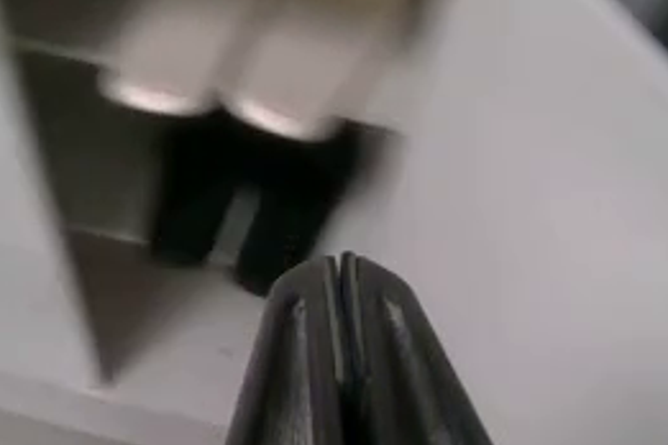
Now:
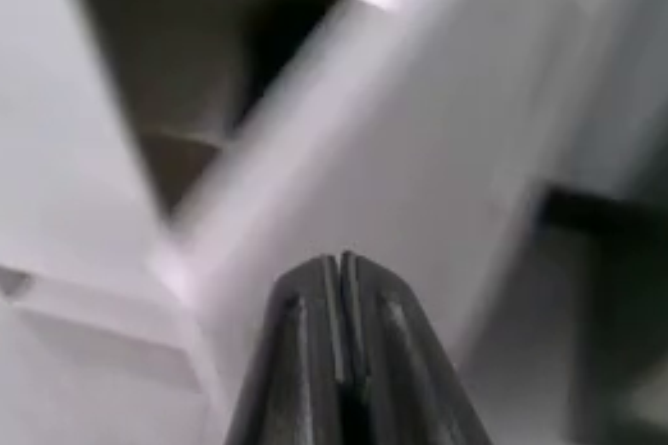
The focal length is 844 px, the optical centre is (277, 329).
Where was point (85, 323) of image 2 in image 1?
out of view
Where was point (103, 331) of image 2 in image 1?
[12, 411]
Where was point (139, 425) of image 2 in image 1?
out of view
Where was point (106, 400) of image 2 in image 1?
out of view
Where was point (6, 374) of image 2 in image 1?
out of view
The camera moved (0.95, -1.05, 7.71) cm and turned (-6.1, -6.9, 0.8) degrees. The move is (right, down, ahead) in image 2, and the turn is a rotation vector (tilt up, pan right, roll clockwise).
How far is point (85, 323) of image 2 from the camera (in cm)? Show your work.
In image 1: out of view, so can't triangulate
Depth: about 108.1 cm
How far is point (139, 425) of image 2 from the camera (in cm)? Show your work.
In image 1: out of view, so can't triangulate
Depth: about 105.4 cm
